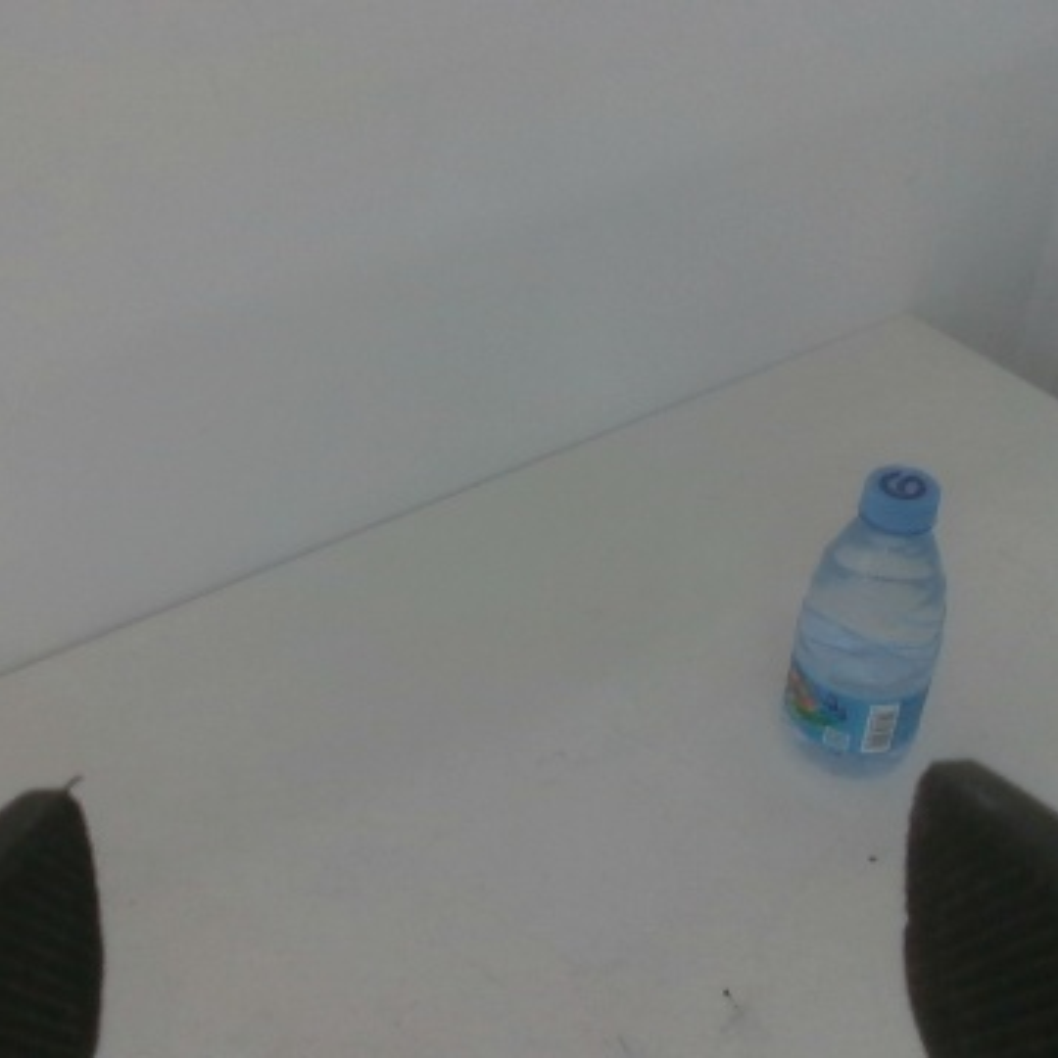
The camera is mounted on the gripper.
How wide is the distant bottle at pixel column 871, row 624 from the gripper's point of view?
I'd estimate 6.1 centimeters.
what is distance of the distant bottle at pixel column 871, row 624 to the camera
It's roughly 57.4 centimeters from the lens.
